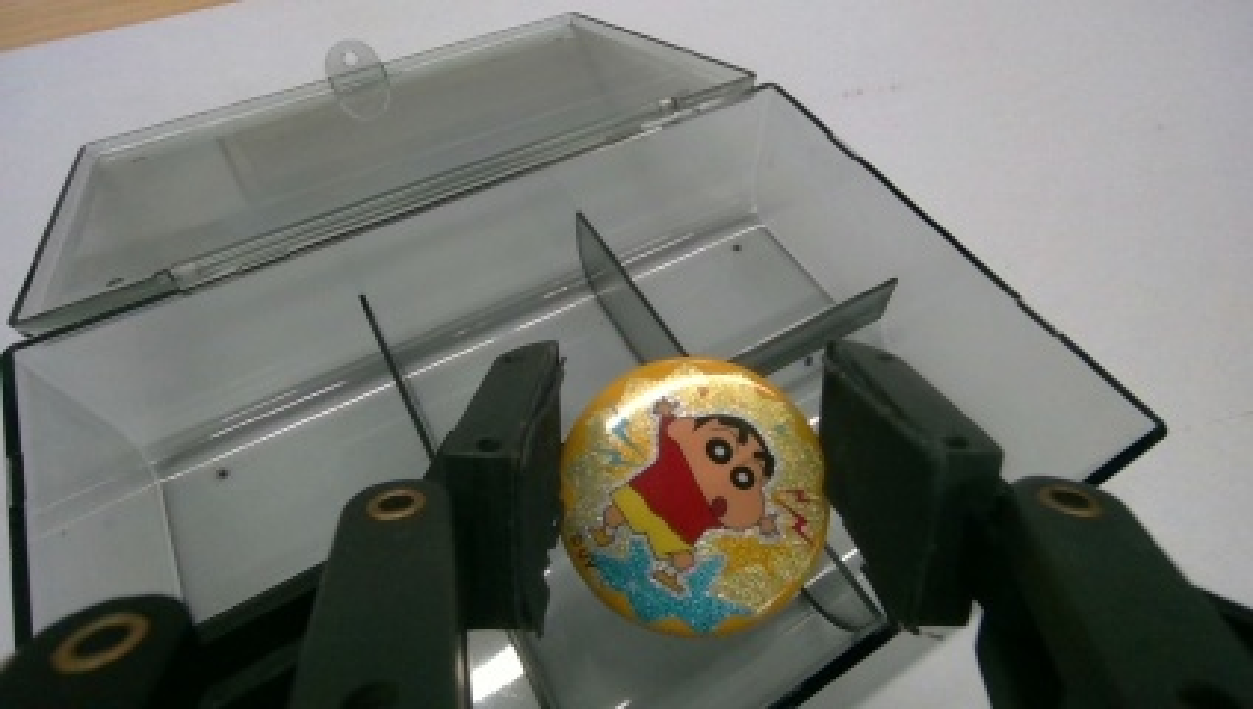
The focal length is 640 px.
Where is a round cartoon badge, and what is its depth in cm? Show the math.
Pixel: (692, 527)
Opposite edges: (694, 358), (694, 633)
Apparent size = 633 - 358 = 275 px
True size ≈ 3.8 cm
Depth = focal length * true size / apparent size = 640 * 3.8 / 275 = 8.8 cm
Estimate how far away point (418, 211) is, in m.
0.147
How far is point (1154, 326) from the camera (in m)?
0.187
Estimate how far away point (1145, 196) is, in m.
0.219
